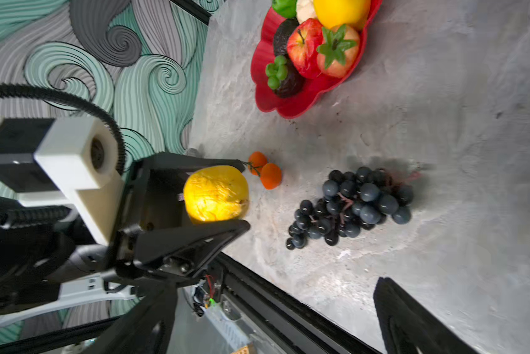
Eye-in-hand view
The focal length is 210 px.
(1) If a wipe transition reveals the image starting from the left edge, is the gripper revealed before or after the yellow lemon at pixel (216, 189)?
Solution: After
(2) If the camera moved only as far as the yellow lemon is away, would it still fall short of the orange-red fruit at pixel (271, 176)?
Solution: Yes
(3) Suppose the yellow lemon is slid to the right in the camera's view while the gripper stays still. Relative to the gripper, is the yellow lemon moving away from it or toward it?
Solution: Toward it
